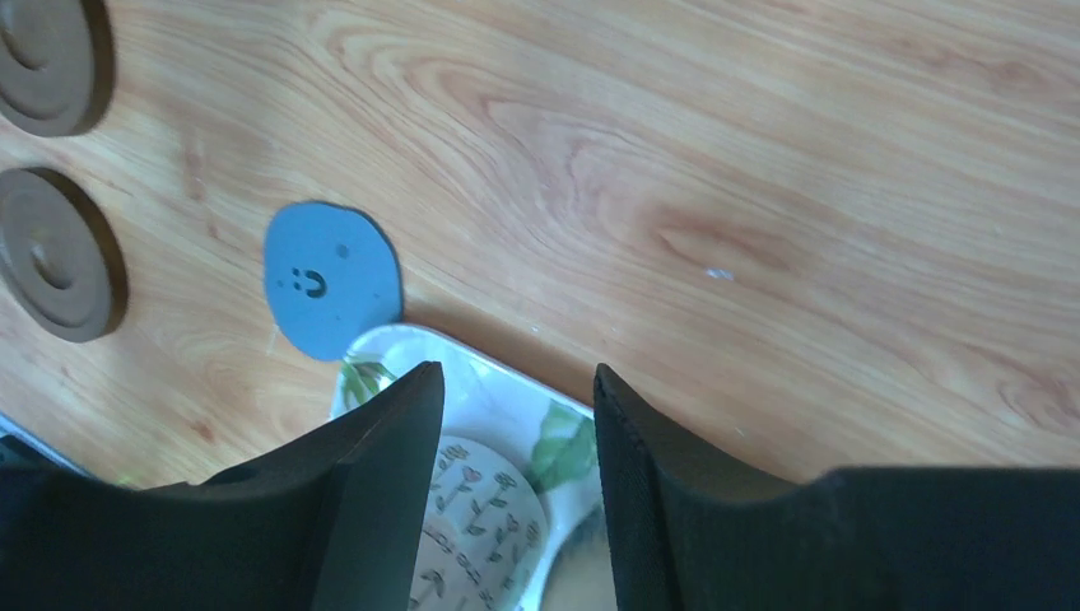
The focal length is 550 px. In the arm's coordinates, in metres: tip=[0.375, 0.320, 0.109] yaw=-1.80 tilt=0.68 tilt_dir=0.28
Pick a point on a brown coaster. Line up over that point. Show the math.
Brown coaster: pixel (61, 261)
Spot straight below the gripper: (598, 296)
Gap right in the image ~ -0.336 m
Gap up in the image ~ -0.008 m (measured parallel to the ground, though from here the point appears above the landing spot)
Image right, in the arm's axes = (cos(yaw), sin(yaw)) = (cos(-1.80), sin(-1.80)) = (-0.227, -0.974)
Image up, in the arm's axes = (-sin(yaw), cos(yaw)) = (0.974, -0.227)
Move = gap right * image right + gap up * image up = -0.336 * (-0.227, -0.974) + (-0.008) * (0.974, -0.227) = (0.068, 0.329) m
New position = tip + move = (0.375, 0.320) + (0.068, 0.329) = (0.443, 0.649) m
Distance to move = sqrt(0.068**2 + 0.329**2) = 0.336 m
Lined up before moving (within 0.02 m)? 0.336 >= 0.02, so no
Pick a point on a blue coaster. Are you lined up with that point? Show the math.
Blue coaster: pixel (331, 274)
Spot straight below the gripper: (598, 296)
Gap right in the image ~ -0.133 m
Gap up in the image ~ -0.001 m
Image right, in the arm's axes = (cos(yaw), sin(yaw)) = (cos(-1.80), sin(-1.80)) = (-0.227, -0.974)
Image up, in the arm's axes = (-sin(yaw), cos(yaw)) = (0.974, -0.227)
Move = gap right * image right + gap up * image up = -0.133 * (-0.227, -0.974) + (-0.001) * (0.974, -0.227) = (0.029, 0.130) m
New position = tip + move = (0.375, 0.320) + (0.029, 0.130) = (0.404, 0.450) m
Distance to move = sqrt(0.029**2 + 0.130**2) = 0.133 m
Lined up (within 0.02 m)? 0.133 >= 0.02, so no
